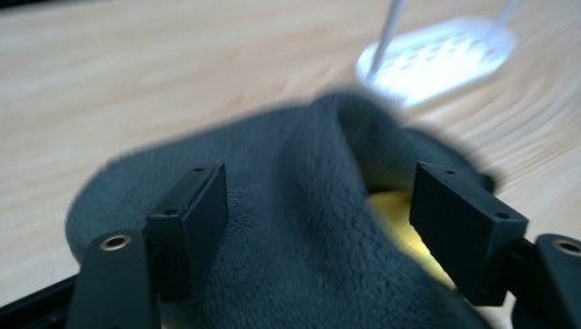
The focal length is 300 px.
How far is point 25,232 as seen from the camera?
7.06 inches

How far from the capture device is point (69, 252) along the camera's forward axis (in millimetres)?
173

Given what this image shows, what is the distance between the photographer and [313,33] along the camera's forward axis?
0.30m

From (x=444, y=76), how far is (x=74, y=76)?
1.045 ft

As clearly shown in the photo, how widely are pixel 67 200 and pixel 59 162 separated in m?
0.03

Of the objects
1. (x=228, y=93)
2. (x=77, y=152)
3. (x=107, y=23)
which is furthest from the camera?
(x=107, y=23)

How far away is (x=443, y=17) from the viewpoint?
330 mm

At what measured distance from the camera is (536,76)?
10.90 inches

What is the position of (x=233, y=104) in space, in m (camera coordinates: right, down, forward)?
(-0.047, -0.049, 0.243)

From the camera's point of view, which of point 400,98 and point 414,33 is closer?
point 400,98

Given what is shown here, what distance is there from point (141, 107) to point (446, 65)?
0.862 ft

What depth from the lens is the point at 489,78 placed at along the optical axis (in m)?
0.27

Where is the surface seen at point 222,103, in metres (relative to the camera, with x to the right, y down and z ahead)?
(-0.056, -0.050, 0.243)

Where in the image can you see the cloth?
(302, 226)

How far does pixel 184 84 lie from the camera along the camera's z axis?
25.5 cm

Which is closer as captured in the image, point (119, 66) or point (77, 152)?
point (77, 152)

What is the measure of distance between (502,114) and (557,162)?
0.174 feet

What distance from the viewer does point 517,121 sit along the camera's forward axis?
24.4 cm
